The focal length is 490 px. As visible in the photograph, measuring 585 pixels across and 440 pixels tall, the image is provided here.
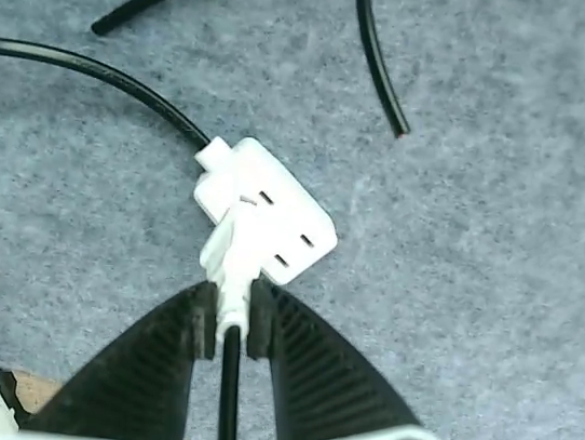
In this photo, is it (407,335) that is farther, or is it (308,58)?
(407,335)

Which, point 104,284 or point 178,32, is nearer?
point 178,32

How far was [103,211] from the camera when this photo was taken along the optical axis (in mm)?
209

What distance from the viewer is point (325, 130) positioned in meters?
0.191

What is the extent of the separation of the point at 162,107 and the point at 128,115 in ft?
0.089

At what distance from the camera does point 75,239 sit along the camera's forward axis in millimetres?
215

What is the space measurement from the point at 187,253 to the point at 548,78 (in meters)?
0.158

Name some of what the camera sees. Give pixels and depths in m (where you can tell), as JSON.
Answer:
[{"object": "grey felt", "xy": [502, 272], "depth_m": 0.213}, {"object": "white socket", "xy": [271, 203]}]

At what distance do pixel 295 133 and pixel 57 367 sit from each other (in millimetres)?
170

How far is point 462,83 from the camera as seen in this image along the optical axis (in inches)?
7.11

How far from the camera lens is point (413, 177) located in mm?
197

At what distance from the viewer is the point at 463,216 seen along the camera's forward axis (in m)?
0.203

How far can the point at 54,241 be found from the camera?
0.216 meters

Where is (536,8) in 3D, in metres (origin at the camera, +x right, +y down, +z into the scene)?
(0.084, -0.073, 0.169)

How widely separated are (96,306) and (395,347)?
0.142 meters

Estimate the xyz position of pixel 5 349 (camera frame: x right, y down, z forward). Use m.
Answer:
(-0.141, 0.064, 0.241)

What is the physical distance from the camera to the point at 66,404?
8.4 cm
